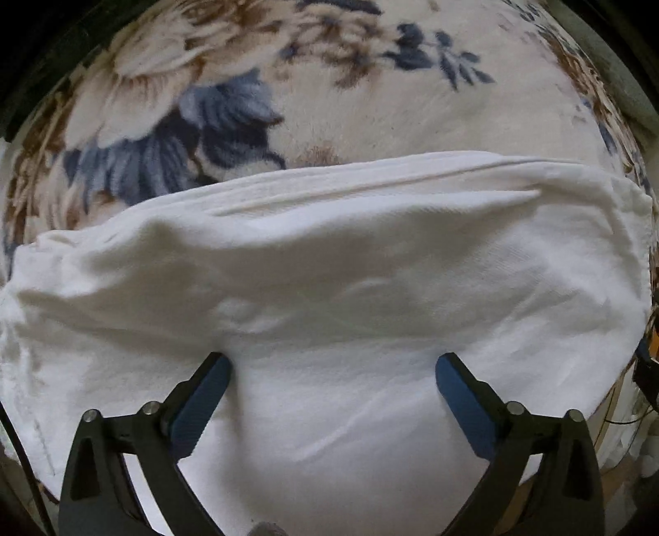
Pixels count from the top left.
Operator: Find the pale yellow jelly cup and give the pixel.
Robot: This photo doesn't show any pale yellow jelly cup.
Operator: Find the depth of the surface at (213, 440).
Robot: It's about 98 millimeters away.
Operator: Determine whether the floral blanket at pixel (288, 83) is positioned at a distance of less than 50 millimeters from the camera. (Y/N)
Robot: N
